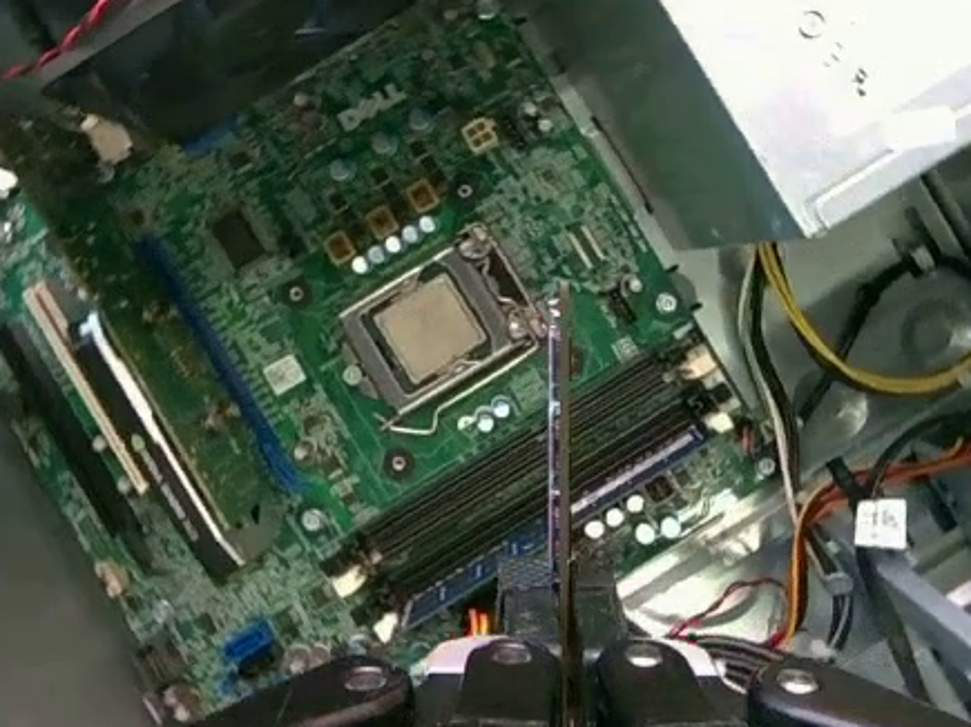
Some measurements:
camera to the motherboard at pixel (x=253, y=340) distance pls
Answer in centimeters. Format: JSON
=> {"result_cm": 33.5}
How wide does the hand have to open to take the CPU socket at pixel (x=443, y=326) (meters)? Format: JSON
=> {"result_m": 0.046}
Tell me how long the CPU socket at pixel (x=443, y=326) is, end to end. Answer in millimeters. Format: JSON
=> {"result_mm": 67}
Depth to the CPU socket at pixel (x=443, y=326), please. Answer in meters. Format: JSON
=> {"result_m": 0.330}
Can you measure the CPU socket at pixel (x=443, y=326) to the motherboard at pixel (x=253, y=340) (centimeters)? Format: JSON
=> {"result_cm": 7.3}
